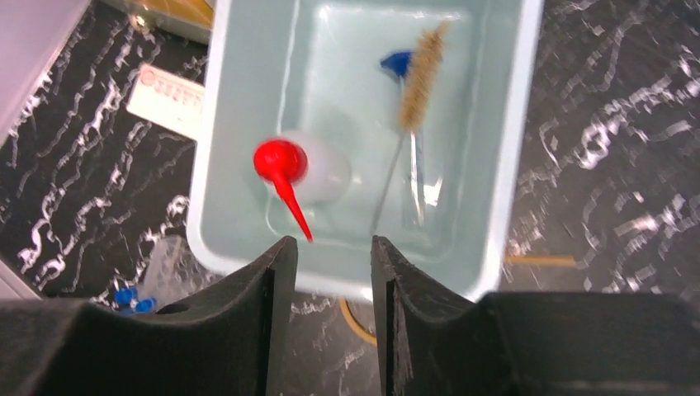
Q: From the camera's view, which side of the brush at (414,65) should you push, left or right, to slide it away from the red cap at (281,164)?
(A) right (B) left
A: B
Q: If a divider is placed between the red cap at (281,164) and the brush at (414,65), on which side of it in the image does the brush at (414,65) end up, right or left?
(A) right (B) left
A: A
Q: Reading the photo row by row from the top, which of the brush at (414,65) or the bottle at (302,167) would you reach first?
(A) the bottle (B) the brush
A: B
